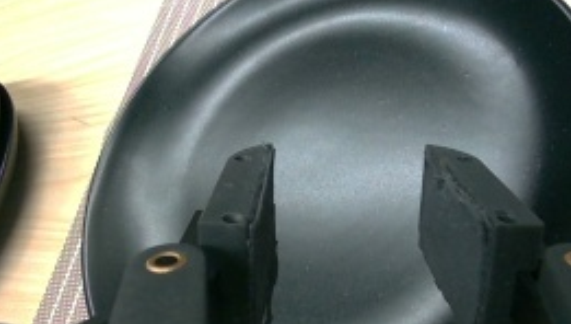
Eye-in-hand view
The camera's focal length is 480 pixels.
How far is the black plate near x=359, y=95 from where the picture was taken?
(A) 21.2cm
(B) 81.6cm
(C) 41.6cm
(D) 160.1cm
A
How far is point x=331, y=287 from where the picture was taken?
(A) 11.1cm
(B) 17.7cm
B
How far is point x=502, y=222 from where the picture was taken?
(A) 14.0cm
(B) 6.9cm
B
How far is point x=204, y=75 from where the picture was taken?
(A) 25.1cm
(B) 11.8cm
A
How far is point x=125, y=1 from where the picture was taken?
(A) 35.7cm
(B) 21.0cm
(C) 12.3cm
A
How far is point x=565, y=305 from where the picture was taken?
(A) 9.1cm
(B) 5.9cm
B
